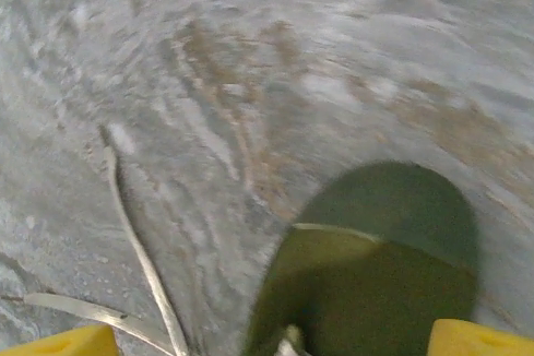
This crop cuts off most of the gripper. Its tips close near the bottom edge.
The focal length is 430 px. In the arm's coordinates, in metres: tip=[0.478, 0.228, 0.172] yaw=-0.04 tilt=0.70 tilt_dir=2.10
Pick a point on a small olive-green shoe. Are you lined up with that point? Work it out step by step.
Small olive-green shoe: pixel (375, 262)
Where the gripper would land if lowered straight down: (371, 288)
Gap right in the picture ≈ 0.003 m
Gap up in the picture ≈ 0.011 m
Picture right, in the arm's axes = (cos(yaw), sin(yaw)) = (cos(-0.04), sin(-0.04)) = (0.999, -0.040)
Picture up, in the arm's axes = (-sin(yaw), cos(yaw)) = (0.040, 0.999)
Move = gap right × picture right + gap up × picture up = 0.003 × (0.999, -0.040) + 0.011 × (0.040, 0.999) = (0.003, 0.011) m
Target = tip + move = (0.478, 0.228) + (0.003, 0.011) = (0.481, 0.239) m
Length of the move = √(0.003² + 0.011²) = 0.011 m
Lined up (within 0.02 m)? 0.011 < 0.02, so yes
